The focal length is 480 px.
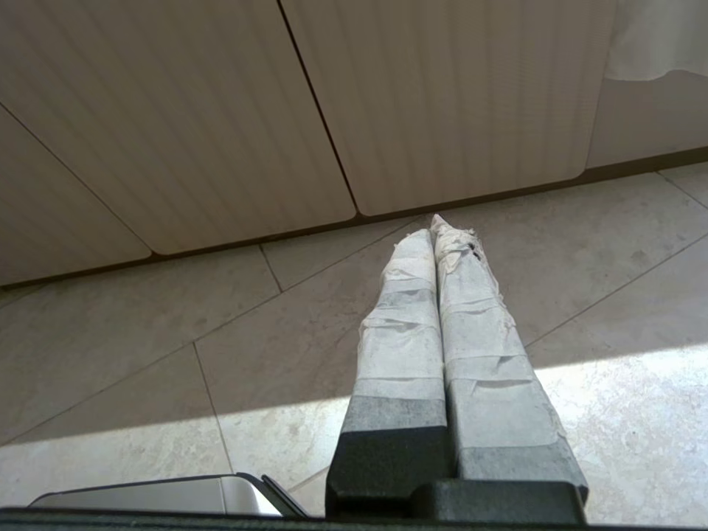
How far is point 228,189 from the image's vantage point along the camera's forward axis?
2.766 feet

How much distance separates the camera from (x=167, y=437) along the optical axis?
81.5 cm

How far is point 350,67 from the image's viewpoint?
0.652 metres

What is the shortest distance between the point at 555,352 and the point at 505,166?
32.4 cm

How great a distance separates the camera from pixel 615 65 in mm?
648

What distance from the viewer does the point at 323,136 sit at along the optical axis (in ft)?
2.451

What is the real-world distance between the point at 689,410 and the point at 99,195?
980mm

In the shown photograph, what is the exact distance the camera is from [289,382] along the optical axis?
0.812 metres

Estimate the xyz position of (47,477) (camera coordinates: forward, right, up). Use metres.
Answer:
(0.830, -0.507, -0.353)

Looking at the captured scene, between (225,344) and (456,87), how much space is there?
0.591m

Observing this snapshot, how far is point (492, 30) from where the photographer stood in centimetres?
60.4

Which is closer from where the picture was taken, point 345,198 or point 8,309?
point 345,198

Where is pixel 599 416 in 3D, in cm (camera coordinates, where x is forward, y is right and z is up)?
(64.4, 35.1, -21.5)

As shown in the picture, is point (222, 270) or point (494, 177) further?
point (222, 270)

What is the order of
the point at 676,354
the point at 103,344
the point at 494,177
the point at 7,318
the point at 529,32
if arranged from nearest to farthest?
the point at 529,32 → the point at 676,354 → the point at 494,177 → the point at 103,344 → the point at 7,318

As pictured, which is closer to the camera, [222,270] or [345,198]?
[345,198]

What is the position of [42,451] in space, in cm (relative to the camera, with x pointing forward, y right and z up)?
(86.2, -53.4, -32.1)

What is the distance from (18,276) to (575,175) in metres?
1.124

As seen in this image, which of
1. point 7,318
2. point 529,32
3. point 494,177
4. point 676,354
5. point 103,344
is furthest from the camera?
point 7,318

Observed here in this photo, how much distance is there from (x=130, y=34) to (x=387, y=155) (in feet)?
1.274

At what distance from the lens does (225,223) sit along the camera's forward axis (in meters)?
0.915

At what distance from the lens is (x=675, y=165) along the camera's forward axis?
0.835m

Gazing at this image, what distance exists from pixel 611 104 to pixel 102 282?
40.75 inches
